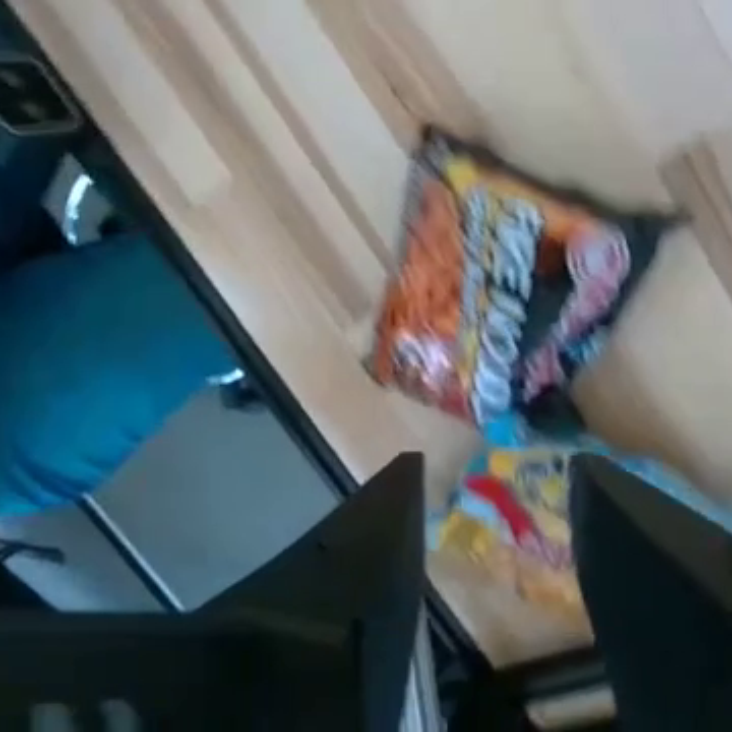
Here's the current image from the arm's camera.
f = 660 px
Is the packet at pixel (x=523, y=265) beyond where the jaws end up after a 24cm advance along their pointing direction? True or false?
False
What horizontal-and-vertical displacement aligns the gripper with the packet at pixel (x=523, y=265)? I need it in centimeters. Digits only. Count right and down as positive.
(2.2, -0.2)
